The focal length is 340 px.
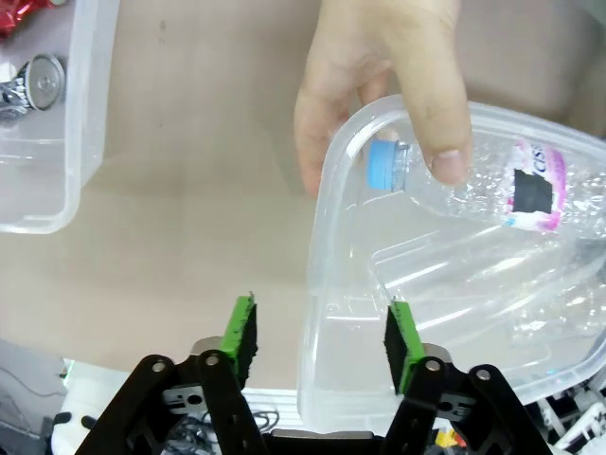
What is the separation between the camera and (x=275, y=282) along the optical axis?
36.7cm

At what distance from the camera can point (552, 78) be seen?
286 mm

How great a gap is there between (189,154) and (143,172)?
0.049m

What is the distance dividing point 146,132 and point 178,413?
0.259 m

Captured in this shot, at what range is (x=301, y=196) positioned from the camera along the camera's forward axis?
326 millimetres

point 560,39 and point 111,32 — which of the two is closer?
point 111,32

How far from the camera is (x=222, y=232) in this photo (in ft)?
1.097

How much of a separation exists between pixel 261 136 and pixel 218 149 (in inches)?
1.62

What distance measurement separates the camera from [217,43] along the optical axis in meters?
0.254

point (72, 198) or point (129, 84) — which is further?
point (129, 84)

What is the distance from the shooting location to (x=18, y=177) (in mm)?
278

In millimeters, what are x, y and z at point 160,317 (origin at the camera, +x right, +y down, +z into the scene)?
(-168, 100, 374)

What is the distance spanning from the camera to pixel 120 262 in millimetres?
337

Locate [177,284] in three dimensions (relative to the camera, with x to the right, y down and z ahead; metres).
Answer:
(-0.137, 0.057, 0.356)

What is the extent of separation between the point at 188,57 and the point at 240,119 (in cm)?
7.3

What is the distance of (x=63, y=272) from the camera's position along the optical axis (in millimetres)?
334

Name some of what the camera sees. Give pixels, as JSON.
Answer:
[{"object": "clear bottle", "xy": [492, 189]}]

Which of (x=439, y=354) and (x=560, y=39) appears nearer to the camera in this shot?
(x=439, y=354)
